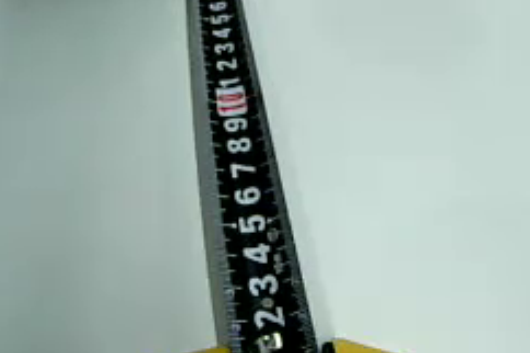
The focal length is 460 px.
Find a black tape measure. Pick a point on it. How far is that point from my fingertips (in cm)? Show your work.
Where the fingertips would meet: at (294, 330), depth ≈ 12.5 cm
Black tape measure: at (259, 283), depth ≈ 13.0 cm
Ahead = object depth − fingertip depth = 13.0 − 12.5 = 0.5 cm
Right of the fingertips ≈ -1.0 cm
Down from the fingertips ≈ -1.3 cm
Distance = √(ahead² + right² + down²) = √(0.5² + (-1.0)² + (-1.3)²) = 1.7 cm
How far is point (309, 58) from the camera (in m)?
0.195
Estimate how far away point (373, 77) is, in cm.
18.9
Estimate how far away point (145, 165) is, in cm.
16.6
